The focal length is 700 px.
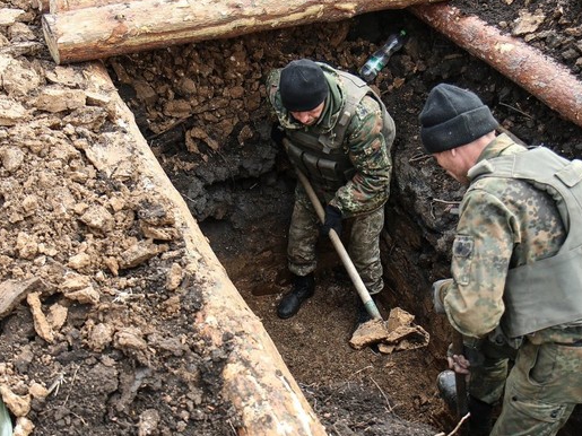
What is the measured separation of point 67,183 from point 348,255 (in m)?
2.53

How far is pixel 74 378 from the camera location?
2.71 meters

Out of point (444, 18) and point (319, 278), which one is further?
point (319, 278)

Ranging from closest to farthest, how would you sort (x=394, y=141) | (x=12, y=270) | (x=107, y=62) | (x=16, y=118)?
(x=12, y=270) → (x=16, y=118) → (x=107, y=62) → (x=394, y=141)

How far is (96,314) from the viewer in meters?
2.94

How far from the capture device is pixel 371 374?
511 centimetres

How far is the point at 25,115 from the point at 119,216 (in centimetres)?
85

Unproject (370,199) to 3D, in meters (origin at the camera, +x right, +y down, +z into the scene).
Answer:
(0.54, -0.13, 4.81)

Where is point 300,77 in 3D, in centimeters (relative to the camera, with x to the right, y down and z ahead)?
(5, -82, 411)

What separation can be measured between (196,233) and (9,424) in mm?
1280

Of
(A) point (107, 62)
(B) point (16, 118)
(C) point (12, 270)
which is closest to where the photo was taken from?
(C) point (12, 270)

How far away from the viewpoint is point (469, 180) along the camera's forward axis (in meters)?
3.12

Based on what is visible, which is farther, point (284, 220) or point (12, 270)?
point (284, 220)

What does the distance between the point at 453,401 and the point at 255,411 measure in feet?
6.58

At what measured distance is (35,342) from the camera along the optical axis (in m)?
2.82

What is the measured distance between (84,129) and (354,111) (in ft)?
5.57

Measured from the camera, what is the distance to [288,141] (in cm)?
500

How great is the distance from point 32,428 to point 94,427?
0.73 ft

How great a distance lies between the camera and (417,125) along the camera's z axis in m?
5.30

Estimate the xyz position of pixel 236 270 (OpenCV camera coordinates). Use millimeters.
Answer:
(-440, 427, 5672)

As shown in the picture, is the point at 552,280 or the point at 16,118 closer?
the point at 552,280

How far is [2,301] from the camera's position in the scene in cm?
286

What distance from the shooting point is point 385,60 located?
536 centimetres
